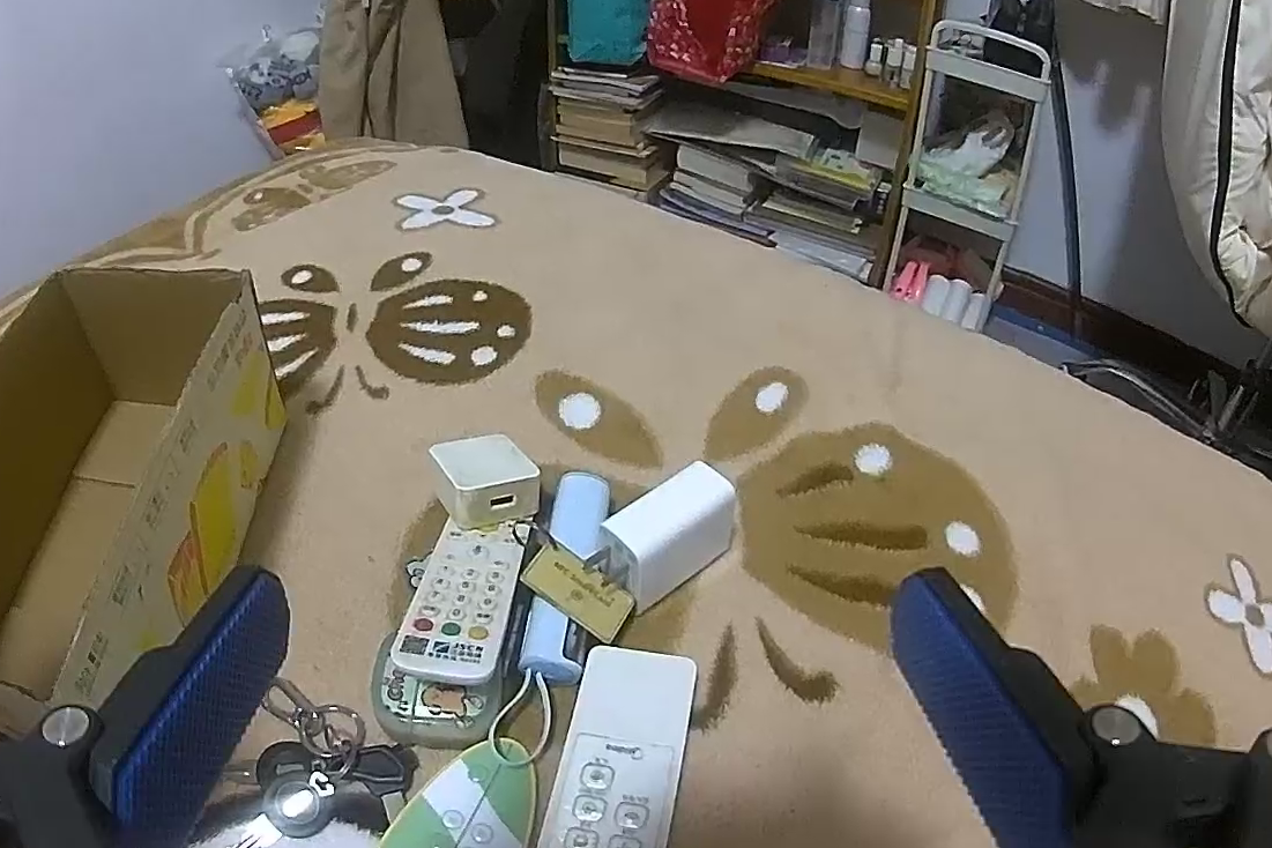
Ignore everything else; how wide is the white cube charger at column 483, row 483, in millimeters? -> It's about 50mm across.
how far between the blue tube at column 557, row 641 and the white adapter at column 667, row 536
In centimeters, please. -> They're about 6.5cm apart.
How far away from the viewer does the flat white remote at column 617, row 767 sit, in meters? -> Somewhere near 0.247m.
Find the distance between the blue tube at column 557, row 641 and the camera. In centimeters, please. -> Roughly 28.5cm.
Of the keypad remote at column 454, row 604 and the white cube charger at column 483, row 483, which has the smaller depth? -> Closer: the keypad remote
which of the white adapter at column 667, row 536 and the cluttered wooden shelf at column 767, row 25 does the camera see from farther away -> The cluttered wooden shelf is farther.
